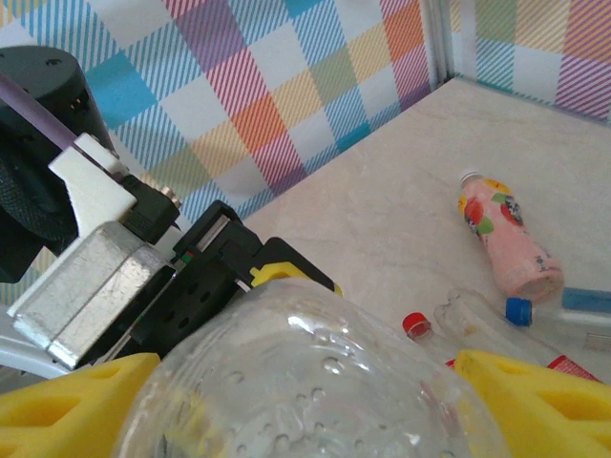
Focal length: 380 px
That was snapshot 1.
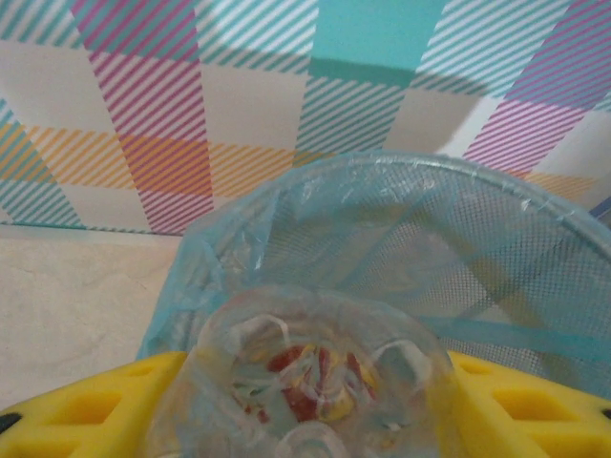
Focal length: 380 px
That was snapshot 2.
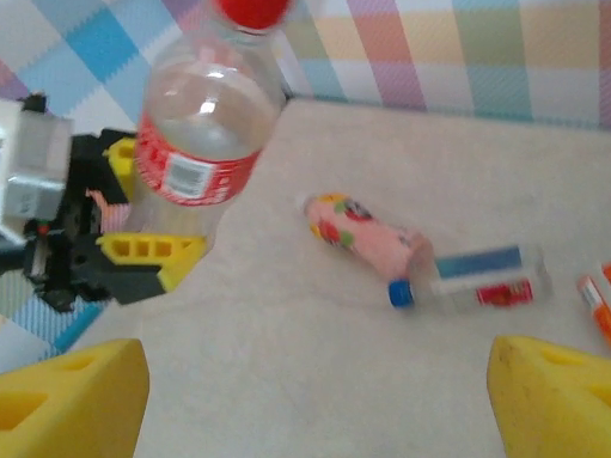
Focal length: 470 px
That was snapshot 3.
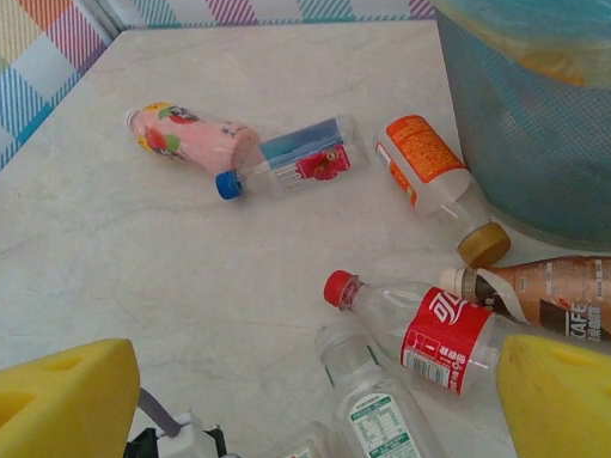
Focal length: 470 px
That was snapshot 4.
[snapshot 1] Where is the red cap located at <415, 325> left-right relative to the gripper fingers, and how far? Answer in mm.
132 mm right
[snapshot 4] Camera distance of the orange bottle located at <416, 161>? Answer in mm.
~416 mm
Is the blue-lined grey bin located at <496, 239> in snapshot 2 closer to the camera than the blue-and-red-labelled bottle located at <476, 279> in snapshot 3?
yes
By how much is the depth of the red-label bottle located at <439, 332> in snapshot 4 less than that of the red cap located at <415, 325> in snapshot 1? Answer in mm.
121 mm
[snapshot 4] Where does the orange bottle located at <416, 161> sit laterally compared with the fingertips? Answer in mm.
92 mm right
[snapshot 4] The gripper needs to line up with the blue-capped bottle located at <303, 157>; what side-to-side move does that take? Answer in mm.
9 mm left
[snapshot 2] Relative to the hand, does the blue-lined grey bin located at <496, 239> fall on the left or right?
right
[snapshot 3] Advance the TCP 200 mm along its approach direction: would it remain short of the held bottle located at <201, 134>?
no
